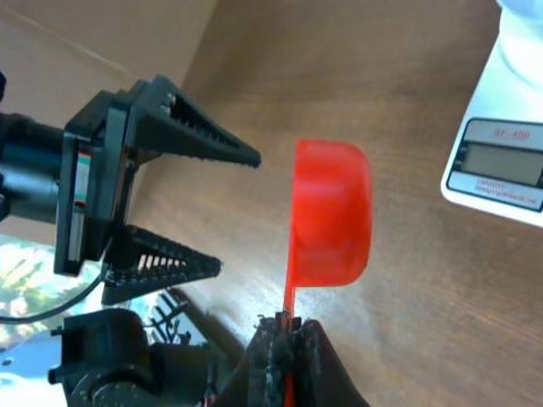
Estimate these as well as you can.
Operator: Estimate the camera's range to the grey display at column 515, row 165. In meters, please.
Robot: 0.242 m
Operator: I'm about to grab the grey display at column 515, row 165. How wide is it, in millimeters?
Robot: 20 mm
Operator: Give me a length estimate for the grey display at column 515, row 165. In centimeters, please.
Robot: 4.8 cm
